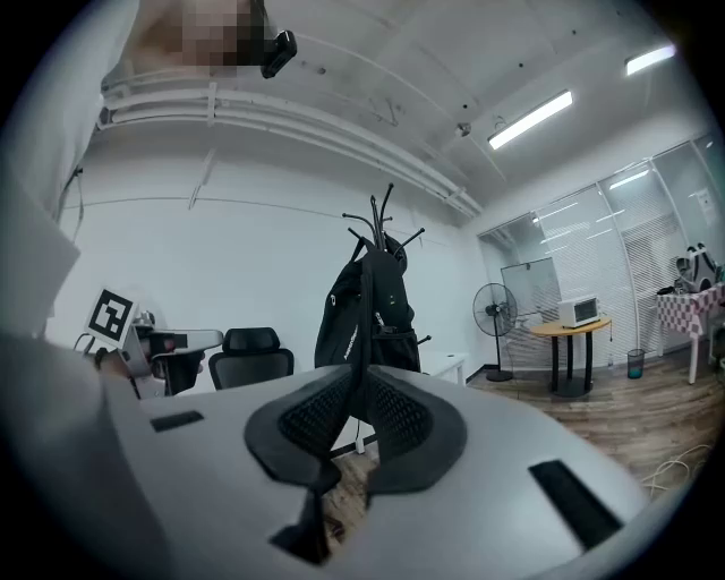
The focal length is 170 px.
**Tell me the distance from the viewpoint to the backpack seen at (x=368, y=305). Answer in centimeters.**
Roughly 45.8 centimeters.

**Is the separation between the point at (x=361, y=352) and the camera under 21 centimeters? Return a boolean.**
false

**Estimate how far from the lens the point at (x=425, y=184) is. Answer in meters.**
Approximately 1.919 meters.

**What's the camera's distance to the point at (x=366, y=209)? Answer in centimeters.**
Roughly 186.5 centimeters from the viewpoint.

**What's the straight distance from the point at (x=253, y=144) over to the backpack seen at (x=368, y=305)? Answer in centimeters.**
About 212.8 centimeters.

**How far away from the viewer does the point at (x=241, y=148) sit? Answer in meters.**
1.241 meters.

